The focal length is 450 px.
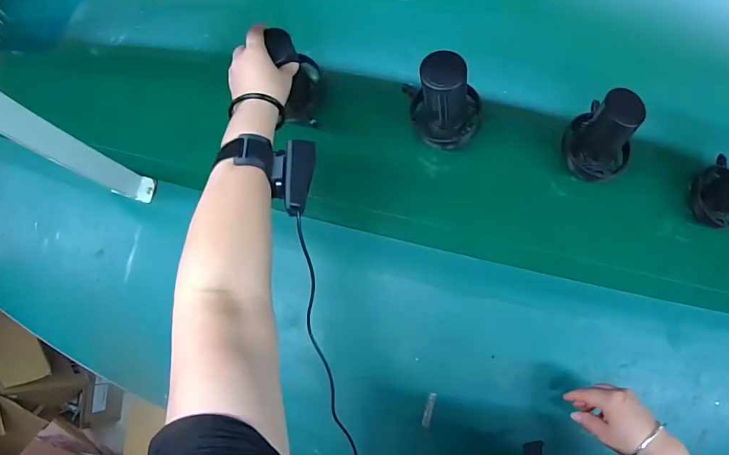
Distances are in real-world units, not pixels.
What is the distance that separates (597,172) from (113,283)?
762 mm

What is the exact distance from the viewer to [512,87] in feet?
2.084

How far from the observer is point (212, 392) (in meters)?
0.238

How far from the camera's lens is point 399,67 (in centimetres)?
64.8

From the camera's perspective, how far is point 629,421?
0.378m

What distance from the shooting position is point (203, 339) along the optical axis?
0.881 feet

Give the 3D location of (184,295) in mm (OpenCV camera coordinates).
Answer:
(-131, 49, 300)

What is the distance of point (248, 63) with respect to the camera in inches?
17.60

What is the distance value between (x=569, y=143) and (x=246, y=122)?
0.421 metres

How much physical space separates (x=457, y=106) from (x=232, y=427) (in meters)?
0.473

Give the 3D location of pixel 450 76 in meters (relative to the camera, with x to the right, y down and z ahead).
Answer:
(0.095, -0.173, 0.479)

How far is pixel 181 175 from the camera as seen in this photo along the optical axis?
0.672 m

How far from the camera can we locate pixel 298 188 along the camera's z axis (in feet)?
1.373

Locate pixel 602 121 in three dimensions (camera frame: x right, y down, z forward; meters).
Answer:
(0.279, -0.127, 0.461)

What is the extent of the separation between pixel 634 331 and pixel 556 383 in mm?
137

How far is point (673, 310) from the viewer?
52.7cm
